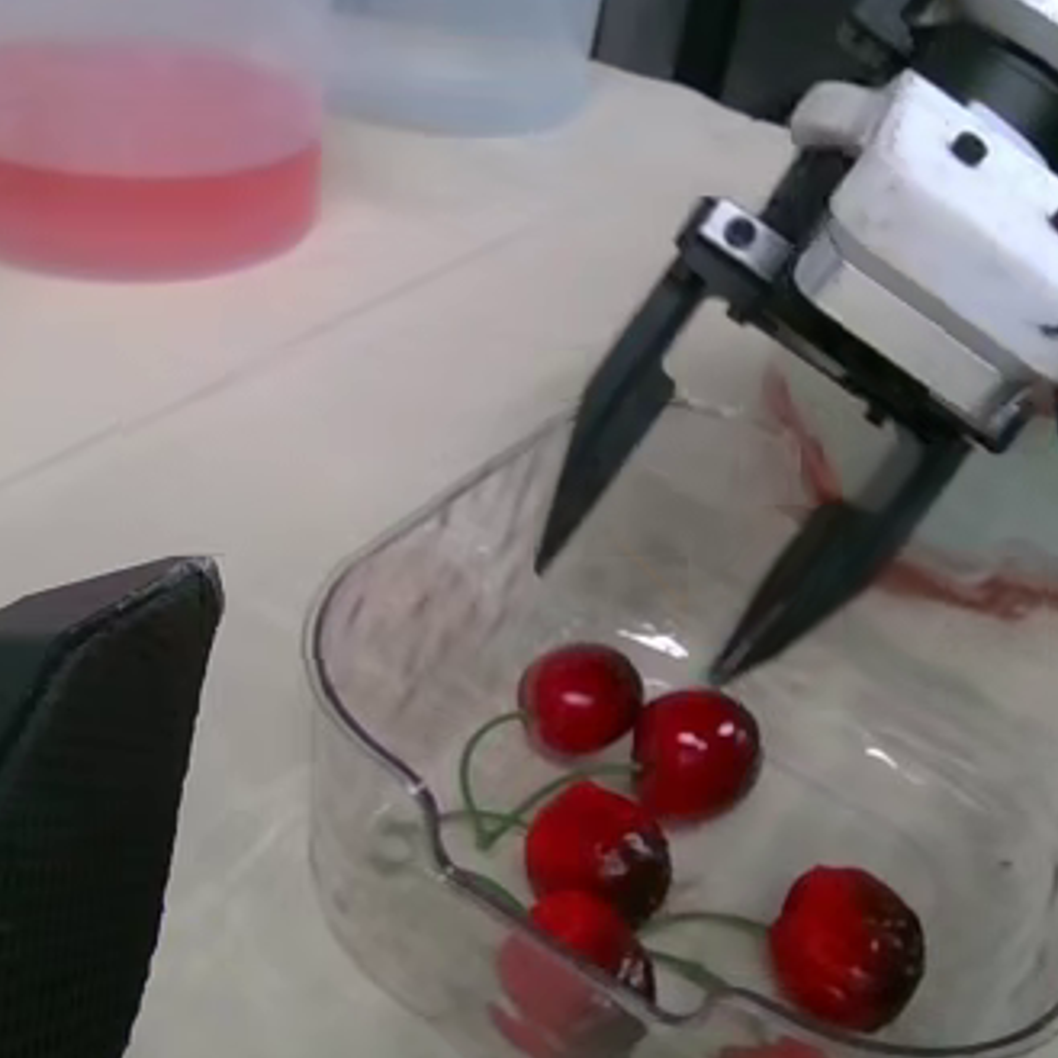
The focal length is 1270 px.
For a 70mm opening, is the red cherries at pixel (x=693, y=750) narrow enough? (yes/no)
yes
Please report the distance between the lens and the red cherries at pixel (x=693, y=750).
approx. 0.287m
